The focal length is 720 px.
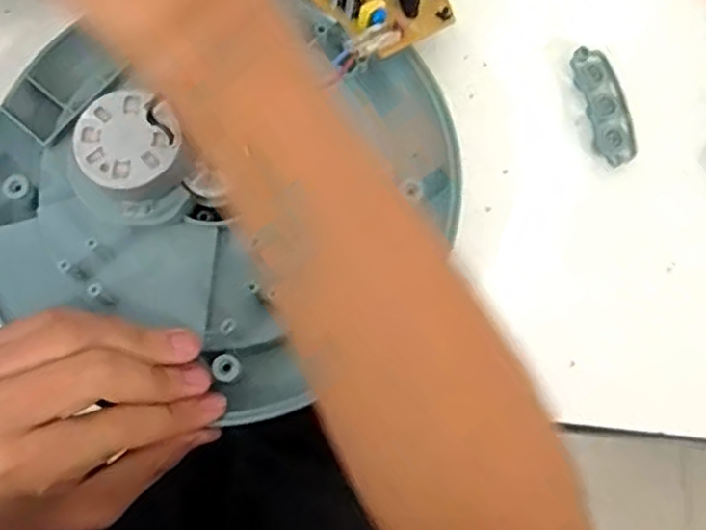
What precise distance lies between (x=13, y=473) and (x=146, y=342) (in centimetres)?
7.1

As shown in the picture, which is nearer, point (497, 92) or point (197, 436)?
point (197, 436)

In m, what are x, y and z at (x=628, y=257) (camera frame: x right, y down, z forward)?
(0.145, -0.004, 0.377)

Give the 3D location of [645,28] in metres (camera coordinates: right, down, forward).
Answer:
(0.171, -0.138, 0.410)

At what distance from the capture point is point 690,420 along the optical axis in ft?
1.158

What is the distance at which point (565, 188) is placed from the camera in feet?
1.270

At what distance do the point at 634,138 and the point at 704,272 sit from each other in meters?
0.080

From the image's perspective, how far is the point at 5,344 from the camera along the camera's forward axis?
0.306 m

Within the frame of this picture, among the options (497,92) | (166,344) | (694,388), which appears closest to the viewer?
(166,344)

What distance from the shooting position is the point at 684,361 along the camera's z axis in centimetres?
36.1

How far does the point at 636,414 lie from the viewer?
1.169 feet

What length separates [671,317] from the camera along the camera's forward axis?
368mm

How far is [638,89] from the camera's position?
1.309ft

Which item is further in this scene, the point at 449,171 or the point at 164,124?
the point at 449,171

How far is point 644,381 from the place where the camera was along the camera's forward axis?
360 millimetres

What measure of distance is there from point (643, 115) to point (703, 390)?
0.496ft

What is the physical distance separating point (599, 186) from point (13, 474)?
0.310 metres

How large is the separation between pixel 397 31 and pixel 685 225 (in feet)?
0.607

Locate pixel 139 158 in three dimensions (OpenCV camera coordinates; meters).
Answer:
(-0.097, -0.049, 0.325)

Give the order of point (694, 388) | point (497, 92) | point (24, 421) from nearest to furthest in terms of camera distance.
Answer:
point (24, 421)
point (694, 388)
point (497, 92)

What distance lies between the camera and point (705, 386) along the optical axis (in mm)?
357

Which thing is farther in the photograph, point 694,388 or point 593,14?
point 593,14

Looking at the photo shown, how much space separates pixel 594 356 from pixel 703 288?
69 millimetres
